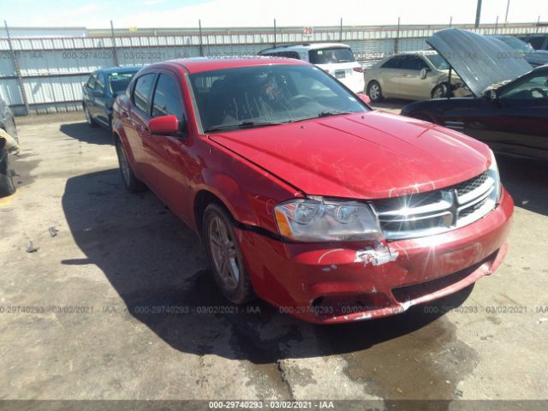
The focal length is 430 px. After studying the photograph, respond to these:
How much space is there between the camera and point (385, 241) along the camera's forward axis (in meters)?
2.28

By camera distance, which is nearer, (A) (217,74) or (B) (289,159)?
(B) (289,159)

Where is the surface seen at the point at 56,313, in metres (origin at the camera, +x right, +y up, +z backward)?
(-1.61, -0.80, -3.17)

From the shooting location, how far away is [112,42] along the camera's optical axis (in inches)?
607

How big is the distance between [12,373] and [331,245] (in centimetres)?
206

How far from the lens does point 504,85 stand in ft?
17.6

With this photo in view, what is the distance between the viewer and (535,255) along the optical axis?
3.60 metres

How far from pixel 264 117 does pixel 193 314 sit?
1.60 meters

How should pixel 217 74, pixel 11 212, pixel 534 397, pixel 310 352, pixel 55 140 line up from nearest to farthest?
pixel 534 397 → pixel 310 352 → pixel 217 74 → pixel 11 212 → pixel 55 140

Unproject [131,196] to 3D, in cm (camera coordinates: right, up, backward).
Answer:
(-192, 12, -578)

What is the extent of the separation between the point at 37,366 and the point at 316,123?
2.50m

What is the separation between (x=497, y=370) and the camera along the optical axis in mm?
2379

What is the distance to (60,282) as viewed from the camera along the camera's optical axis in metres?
3.61

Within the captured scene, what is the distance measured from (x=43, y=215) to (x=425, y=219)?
4.65 m

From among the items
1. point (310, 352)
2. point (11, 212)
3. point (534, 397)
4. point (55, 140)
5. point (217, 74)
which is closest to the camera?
point (534, 397)

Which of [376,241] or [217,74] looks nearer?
[376,241]

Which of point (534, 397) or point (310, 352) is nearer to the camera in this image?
point (534, 397)

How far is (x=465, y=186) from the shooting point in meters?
2.55

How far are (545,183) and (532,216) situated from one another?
1259mm

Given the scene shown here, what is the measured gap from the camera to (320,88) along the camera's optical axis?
392cm

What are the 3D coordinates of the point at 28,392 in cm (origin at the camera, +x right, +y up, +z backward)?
(-139, -106, -242)

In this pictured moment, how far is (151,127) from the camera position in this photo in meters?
3.38

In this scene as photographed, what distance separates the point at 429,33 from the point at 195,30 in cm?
1845
